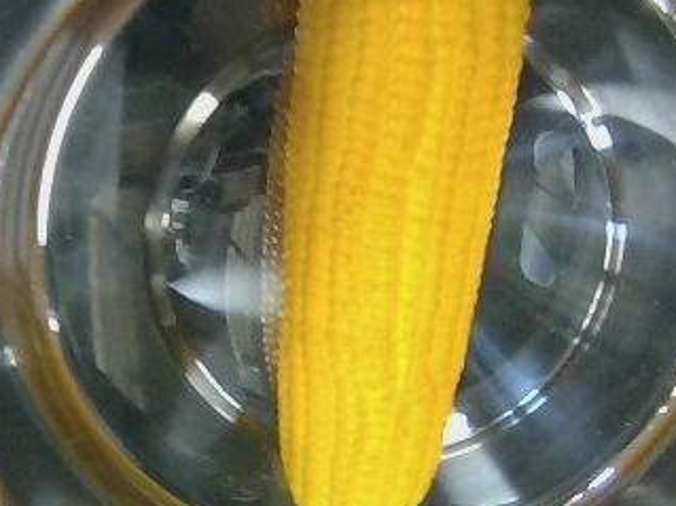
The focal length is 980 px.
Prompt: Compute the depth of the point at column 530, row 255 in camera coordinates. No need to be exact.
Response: 29 centimetres

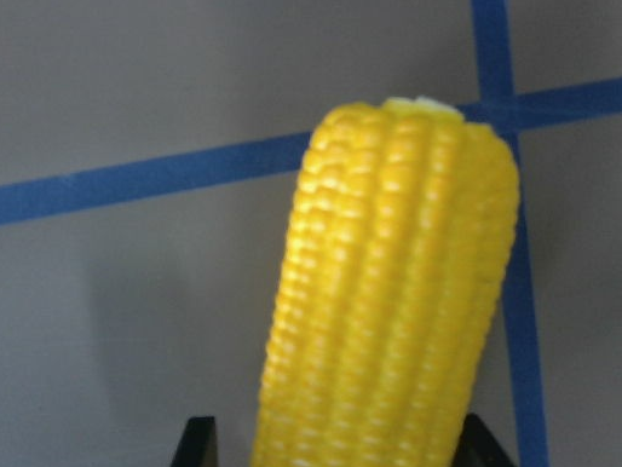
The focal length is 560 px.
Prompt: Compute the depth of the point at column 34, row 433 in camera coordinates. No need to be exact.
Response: 15 centimetres

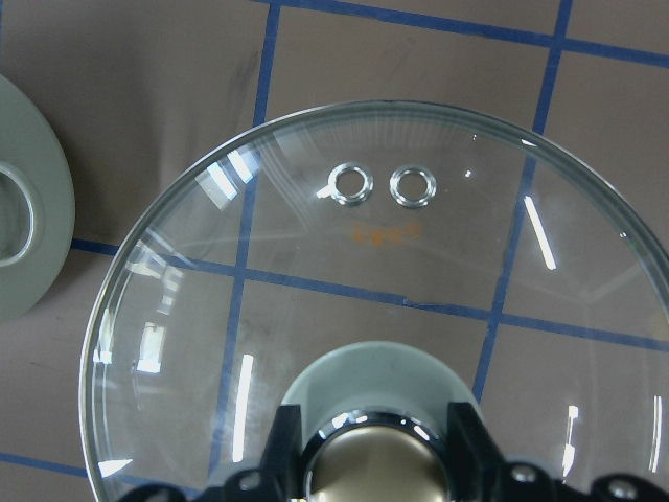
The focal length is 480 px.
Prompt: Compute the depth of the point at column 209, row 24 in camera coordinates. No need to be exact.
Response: 41 centimetres

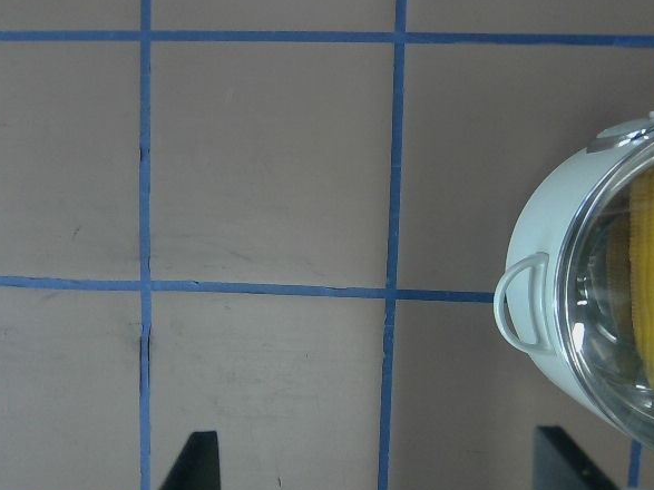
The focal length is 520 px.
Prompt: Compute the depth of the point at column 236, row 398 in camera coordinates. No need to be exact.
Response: 51 centimetres

